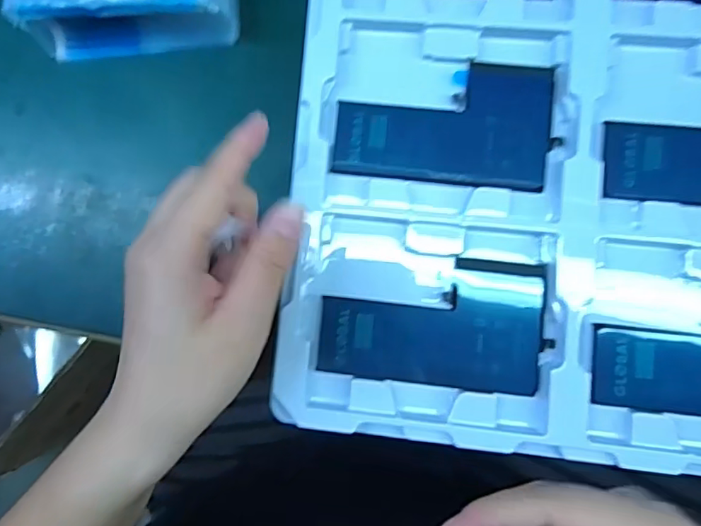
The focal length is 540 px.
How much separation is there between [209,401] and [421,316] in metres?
0.116

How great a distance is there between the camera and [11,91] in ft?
1.054

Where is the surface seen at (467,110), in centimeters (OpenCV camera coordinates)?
(6.0, -8.0, 28.7)

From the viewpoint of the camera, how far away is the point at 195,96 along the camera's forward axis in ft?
1.081

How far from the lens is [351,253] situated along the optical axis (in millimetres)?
283

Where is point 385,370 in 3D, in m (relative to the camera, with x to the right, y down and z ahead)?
(0.017, 0.054, 0.282)

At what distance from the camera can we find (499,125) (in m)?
0.285

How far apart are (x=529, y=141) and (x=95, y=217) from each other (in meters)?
0.256

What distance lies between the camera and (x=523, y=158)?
285mm

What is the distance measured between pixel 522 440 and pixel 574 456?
0.026m

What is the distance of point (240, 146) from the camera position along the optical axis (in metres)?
0.231

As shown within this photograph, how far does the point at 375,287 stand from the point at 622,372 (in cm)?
12.5

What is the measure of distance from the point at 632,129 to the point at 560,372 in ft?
0.416

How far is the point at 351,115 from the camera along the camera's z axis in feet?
0.925

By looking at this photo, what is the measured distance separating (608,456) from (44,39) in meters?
0.390

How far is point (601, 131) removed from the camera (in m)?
0.289

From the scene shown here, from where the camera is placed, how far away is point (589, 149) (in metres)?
0.282

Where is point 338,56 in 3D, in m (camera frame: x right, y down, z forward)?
(-0.007, -0.109, 0.281)
